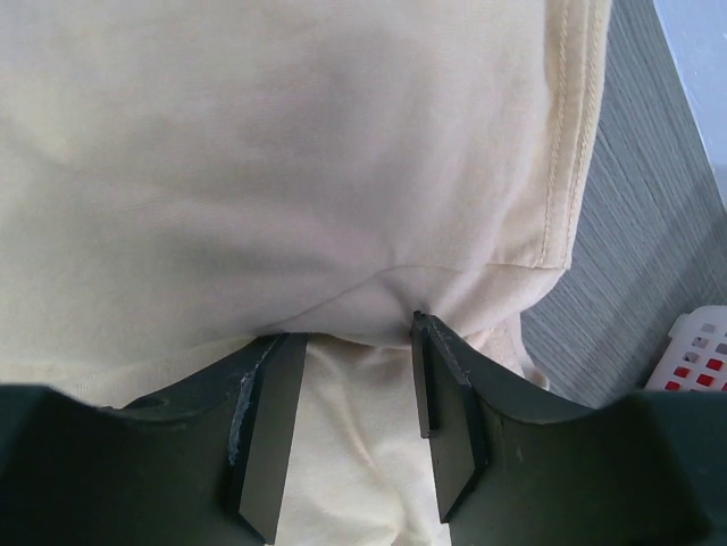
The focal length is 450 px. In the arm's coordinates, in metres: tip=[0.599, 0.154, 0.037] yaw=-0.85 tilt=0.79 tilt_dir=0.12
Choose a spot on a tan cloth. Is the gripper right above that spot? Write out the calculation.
Tan cloth: at (228, 170)
Spot straight below the gripper: (351, 322)
Gap right in the image ≈ -0.037 m
Gap up in the image ≈ 0.051 m
Image right, in the arm's axes = (cos(yaw), sin(yaw)) = (cos(-0.85), sin(-0.85)) = (0.660, -0.751)
Image up, in the arm's axes = (-sin(yaw), cos(yaw)) = (0.751, 0.660)
Move = gap right × image right + gap up × image up = -0.037 × (0.660, -0.751) + 0.051 × (0.751, 0.660) = (0.014, 0.061) m
New position = tip + move = (0.599, 0.154) + (0.014, 0.061) = (0.613, 0.215) m
Distance to move = √(0.014² + 0.061²) = 0.063 m
Lined up (within 0.02 m)? 0.063 ≥ 0.02, so no
